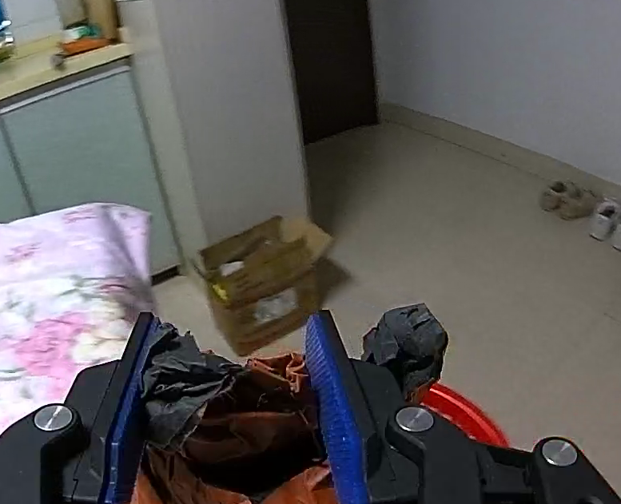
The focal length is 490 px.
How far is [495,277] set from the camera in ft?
4.685

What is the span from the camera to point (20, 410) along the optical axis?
1.016ft

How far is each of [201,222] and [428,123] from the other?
151.1 cm

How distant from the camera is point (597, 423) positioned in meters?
0.959

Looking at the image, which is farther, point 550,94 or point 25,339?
point 550,94

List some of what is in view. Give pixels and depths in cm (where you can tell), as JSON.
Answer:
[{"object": "red basket", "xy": [471, 426]}, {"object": "orange-and-black wad", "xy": [240, 450], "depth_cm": 10.4}]

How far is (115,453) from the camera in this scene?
71 mm

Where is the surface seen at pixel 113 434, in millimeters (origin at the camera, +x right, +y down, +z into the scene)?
(-32, 31, 74)

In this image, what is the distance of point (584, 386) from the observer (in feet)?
3.445

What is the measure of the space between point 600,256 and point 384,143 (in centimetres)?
119.5

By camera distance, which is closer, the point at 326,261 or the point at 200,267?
the point at 200,267

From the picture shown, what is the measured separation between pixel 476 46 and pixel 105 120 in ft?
5.047

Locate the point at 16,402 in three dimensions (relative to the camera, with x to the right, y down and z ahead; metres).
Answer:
(-0.219, 0.122, 0.316)

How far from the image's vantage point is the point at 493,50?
6.022 feet

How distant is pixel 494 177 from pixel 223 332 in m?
1.280

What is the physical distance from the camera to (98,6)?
1127 millimetres

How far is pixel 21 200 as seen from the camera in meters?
1.156

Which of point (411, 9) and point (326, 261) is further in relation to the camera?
point (411, 9)
